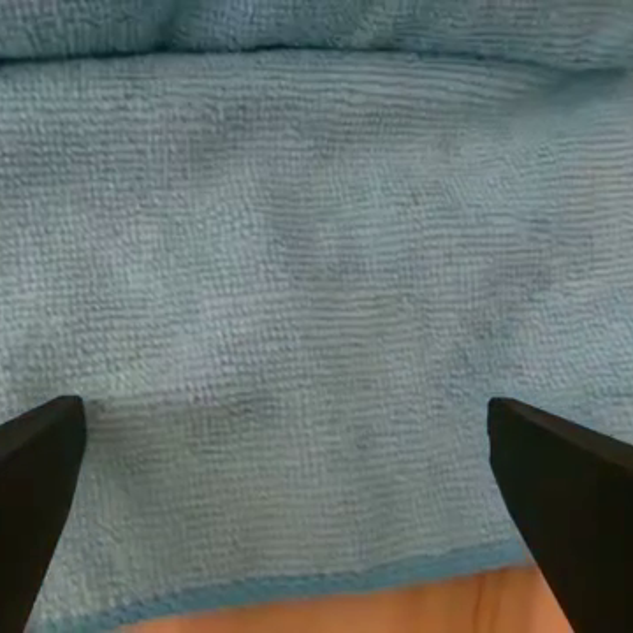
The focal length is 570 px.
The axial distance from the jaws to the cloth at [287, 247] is 0.021 m.
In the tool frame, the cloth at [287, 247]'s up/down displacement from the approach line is 0.029 m up.
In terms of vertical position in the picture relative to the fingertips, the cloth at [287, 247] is further up.
